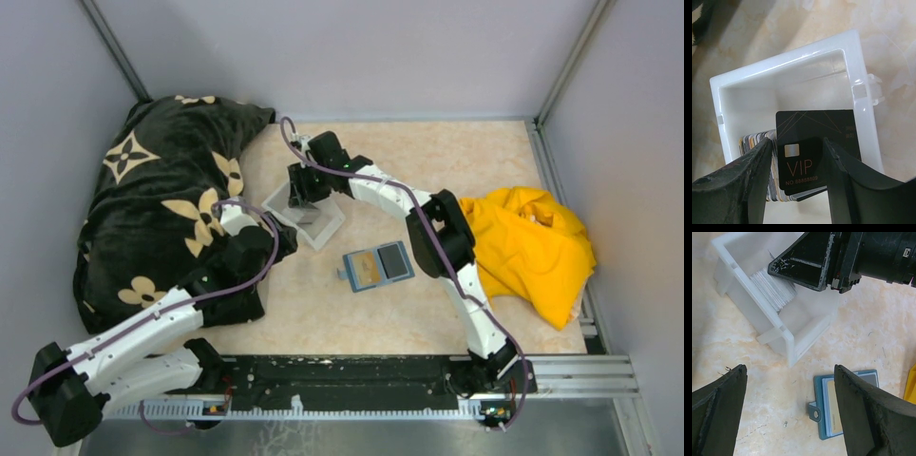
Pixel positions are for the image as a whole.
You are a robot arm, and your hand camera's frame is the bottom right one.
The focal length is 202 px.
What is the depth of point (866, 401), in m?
0.087
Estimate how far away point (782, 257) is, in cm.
21.8
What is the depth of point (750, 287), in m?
0.227
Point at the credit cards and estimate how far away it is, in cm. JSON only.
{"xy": [773, 288], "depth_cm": 24.9}
